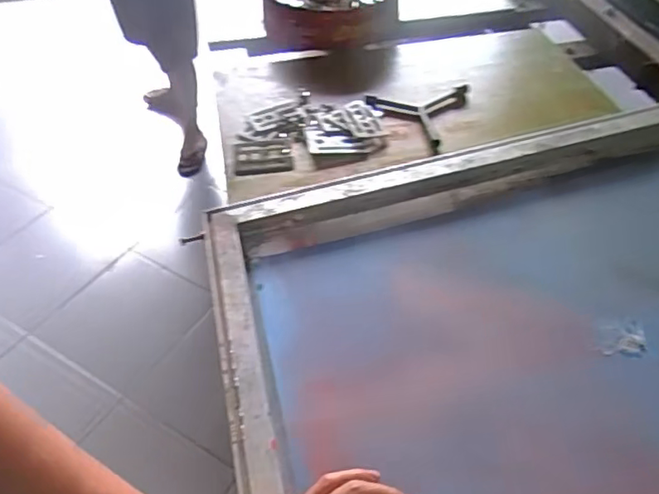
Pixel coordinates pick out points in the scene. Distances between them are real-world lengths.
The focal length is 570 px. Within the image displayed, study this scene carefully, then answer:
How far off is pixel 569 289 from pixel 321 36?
68.5 centimetres

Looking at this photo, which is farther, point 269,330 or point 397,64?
point 397,64

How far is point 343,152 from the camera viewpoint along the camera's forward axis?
77.9cm

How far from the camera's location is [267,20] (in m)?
1.00

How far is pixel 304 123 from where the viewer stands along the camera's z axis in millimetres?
822

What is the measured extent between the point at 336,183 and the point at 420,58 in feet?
1.50

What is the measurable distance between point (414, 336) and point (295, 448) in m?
0.15

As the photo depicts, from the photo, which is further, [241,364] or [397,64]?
[397,64]

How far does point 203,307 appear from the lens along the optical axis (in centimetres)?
189.8

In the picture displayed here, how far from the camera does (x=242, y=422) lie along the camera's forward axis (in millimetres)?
487

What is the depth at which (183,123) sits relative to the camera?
2530 mm

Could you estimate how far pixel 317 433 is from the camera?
0.51 m

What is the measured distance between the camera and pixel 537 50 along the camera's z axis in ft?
3.24

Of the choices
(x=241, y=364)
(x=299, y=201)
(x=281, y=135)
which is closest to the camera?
(x=241, y=364)

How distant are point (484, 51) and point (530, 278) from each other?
1.950ft

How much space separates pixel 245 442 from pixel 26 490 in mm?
176

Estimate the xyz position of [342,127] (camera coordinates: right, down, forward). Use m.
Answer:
(0.019, -0.172, 0.812)

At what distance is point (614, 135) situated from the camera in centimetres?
69.1

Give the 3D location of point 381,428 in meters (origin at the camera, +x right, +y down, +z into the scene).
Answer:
(0.046, 0.161, 0.501)

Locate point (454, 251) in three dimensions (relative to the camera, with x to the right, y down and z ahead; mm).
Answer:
(133, 5, 598)

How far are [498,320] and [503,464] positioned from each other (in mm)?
140

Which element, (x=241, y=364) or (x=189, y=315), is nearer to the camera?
(x=241, y=364)

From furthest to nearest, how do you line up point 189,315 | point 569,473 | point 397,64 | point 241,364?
point 189,315
point 397,64
point 241,364
point 569,473
